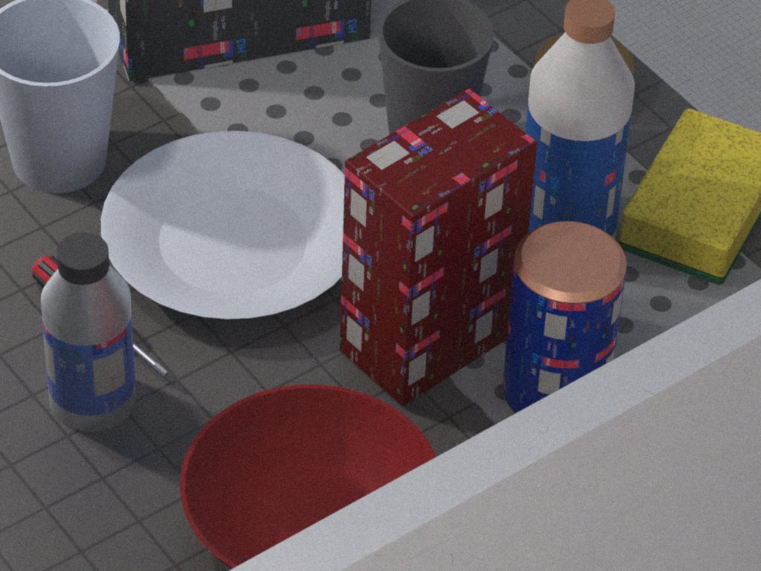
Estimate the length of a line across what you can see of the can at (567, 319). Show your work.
Real size ≈ 6.4 cm
Edge pixels: (509, 314), (618, 324)
Apparent size = sqrt((618 - 509)^2 + (324 - 314)^2) = 109 px
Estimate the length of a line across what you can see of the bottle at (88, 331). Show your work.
Real size ≈ 5.2 cm
Edge pixels: (44, 335), (131, 329)
Apparent size = sqrt((131 - 44)^2 + (335 - 329)^2) = 87 px
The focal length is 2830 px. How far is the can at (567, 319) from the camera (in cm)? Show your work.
Depth = focal length * real size / apparent size = 2830 * 6.4 / 109 = 166.2 cm
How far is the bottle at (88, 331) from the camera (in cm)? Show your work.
Depth = focal length * real size / apparent size = 2830 * 5.2 / 87 = 169.1 cm
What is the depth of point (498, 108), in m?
1.92
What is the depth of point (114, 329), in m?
1.66
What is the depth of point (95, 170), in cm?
185.9
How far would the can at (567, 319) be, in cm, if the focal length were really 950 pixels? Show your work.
Depth = focal length * real size / apparent size = 950 * 6.4 / 109 = 55.8 cm
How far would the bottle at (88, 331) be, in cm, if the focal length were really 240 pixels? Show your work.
Depth = focal length * real size / apparent size = 240 * 5.2 / 87 = 14.3 cm
